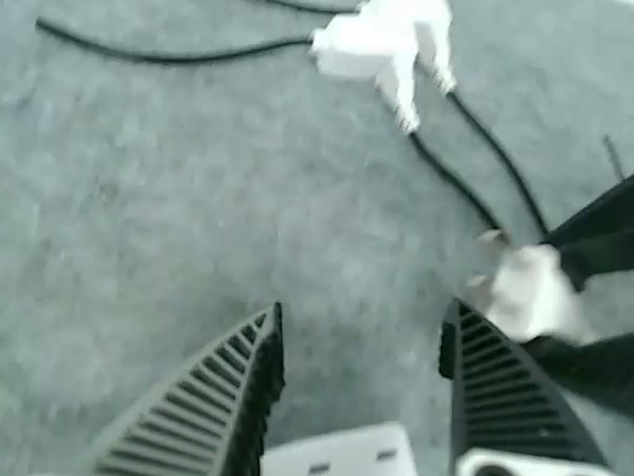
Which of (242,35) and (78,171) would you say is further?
(242,35)

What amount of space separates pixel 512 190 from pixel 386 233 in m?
0.092

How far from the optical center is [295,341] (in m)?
0.199

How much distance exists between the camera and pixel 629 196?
0.124 meters

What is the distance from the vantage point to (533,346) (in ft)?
0.425

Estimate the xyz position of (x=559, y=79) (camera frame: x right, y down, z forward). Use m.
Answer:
(0.169, -0.110, 0.368)

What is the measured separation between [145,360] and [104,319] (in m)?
0.019

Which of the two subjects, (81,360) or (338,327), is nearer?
(81,360)

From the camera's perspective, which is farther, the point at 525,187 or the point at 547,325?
the point at 525,187

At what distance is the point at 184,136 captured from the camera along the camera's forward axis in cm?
23.1

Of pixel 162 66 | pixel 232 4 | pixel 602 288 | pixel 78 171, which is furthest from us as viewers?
pixel 232 4

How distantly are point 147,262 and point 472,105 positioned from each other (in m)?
0.214

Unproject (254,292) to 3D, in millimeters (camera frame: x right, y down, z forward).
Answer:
(-23, 20, 204)

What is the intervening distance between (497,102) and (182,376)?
0.948 feet

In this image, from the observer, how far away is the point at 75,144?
0.211 m

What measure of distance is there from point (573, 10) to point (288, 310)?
1.286ft

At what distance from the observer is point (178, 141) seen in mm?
229

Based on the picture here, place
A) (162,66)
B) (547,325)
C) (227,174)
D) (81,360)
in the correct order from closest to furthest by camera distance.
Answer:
(547,325)
(81,360)
(227,174)
(162,66)

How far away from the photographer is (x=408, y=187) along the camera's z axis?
26.2 cm

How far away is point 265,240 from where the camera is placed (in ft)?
0.713

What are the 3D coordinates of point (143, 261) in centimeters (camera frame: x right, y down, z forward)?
(-6.2, 0.8, 19.6)

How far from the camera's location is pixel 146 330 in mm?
183

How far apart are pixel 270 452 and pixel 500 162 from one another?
20.9cm
